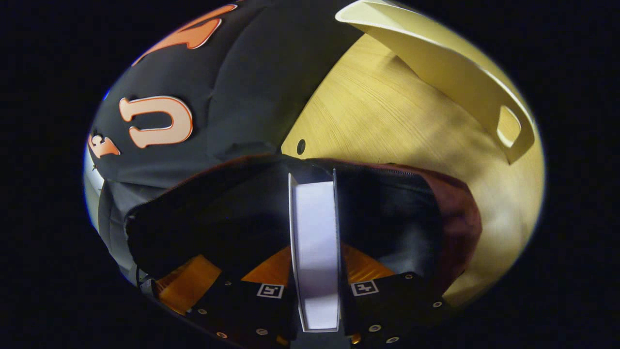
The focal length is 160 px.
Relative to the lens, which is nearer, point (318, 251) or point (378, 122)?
point (318, 251)

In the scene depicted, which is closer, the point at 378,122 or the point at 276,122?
the point at 378,122

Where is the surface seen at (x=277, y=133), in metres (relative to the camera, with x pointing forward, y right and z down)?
(0.576, -0.128, -0.200)

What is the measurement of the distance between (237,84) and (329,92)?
261 millimetres

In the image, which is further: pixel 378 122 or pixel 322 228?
pixel 378 122

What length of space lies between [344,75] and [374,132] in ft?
0.74

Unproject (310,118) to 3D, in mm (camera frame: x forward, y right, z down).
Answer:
(468, -1, -222)

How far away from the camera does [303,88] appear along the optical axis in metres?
0.42

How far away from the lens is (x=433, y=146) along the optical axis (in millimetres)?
173

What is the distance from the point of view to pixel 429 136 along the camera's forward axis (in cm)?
17.6

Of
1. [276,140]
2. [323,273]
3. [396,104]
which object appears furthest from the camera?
[276,140]

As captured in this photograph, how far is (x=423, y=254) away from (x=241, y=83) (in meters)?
0.54

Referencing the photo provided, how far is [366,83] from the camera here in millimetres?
271

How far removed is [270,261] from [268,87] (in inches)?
17.78

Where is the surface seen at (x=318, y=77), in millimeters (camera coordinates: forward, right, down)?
(393, 25, -360)

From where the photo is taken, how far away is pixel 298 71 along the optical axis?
1.119ft

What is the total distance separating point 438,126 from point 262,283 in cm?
28.6

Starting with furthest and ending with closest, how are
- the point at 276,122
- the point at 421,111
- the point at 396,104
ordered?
the point at 276,122, the point at 396,104, the point at 421,111

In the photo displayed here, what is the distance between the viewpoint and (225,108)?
1.206ft

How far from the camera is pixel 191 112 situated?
314mm

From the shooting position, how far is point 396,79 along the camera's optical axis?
0.21 metres

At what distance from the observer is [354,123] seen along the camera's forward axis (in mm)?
313

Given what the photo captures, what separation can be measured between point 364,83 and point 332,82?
134 millimetres
